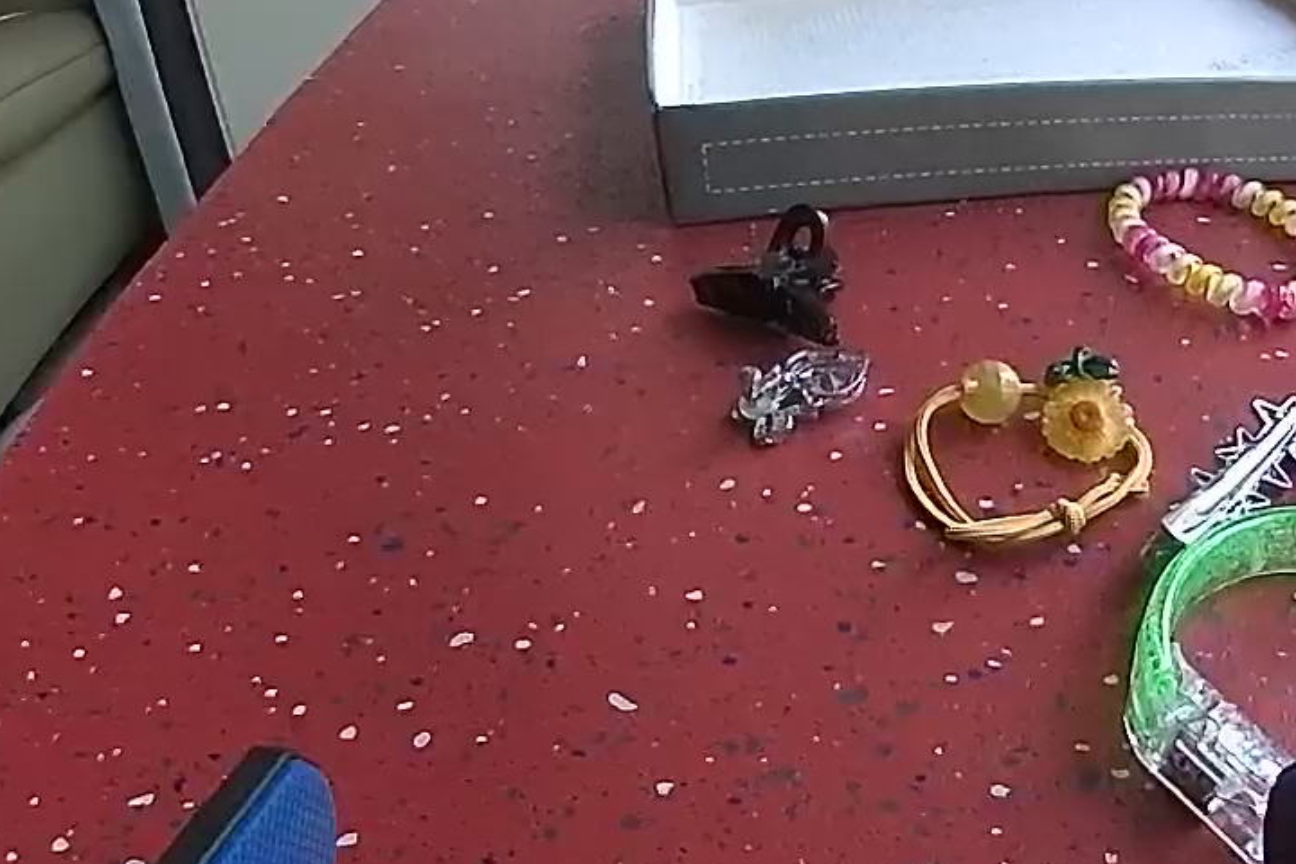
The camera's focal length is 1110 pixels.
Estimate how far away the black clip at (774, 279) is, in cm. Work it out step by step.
True span ≈ 3.1 cm
Opposite edges: (760, 324), (799, 206)
Apparent span = √((799 − 760)² + (324 − 206)²) = 124 px
Depth = focal length × true span / apparent span = 1110 × 3.1 / 124 = 27.8 cm
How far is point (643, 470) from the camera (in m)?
0.233
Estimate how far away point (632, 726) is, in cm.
18.4
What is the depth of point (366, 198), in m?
0.351
